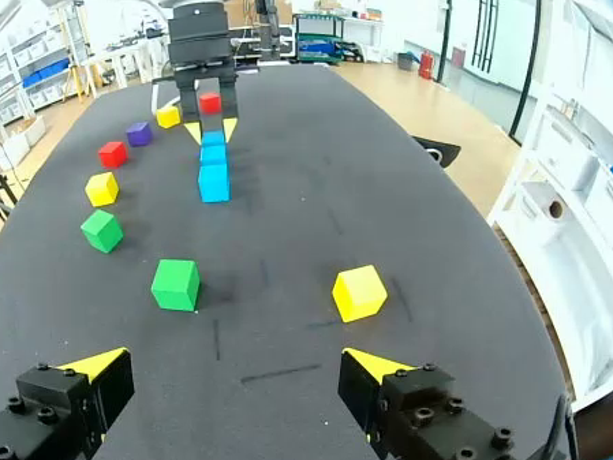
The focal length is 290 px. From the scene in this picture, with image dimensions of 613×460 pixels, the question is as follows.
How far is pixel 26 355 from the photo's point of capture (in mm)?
148

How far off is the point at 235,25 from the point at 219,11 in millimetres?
3732

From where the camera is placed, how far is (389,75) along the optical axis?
11.713ft

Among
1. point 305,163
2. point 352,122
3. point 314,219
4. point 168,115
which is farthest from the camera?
point 352,122

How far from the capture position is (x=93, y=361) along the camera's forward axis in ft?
0.23

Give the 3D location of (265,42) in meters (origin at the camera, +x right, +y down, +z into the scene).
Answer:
(-0.281, -1.746, 2.260)

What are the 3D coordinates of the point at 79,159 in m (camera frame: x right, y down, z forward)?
(-0.377, -0.134, 0.371)

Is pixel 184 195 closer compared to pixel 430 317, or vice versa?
pixel 430 317

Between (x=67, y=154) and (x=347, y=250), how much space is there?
1.673ft

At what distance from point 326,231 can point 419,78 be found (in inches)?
179.82

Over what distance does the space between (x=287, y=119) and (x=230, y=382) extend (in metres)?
0.42

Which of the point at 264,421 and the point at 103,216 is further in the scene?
the point at 103,216

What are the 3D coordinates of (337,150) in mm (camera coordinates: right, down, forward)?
(48, -114, 406)

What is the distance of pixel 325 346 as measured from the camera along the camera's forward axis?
0.680 feet

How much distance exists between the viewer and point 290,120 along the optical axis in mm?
467

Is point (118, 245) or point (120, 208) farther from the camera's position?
point (120, 208)

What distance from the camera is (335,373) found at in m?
0.19

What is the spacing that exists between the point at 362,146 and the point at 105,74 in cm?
419.0

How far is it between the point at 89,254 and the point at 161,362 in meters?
0.15

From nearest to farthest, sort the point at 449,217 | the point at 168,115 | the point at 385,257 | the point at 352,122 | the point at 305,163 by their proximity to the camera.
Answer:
the point at 385,257, the point at 449,217, the point at 305,163, the point at 168,115, the point at 352,122

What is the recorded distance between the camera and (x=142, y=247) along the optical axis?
254 millimetres

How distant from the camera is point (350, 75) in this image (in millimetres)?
3289

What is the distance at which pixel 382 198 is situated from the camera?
1.109 ft
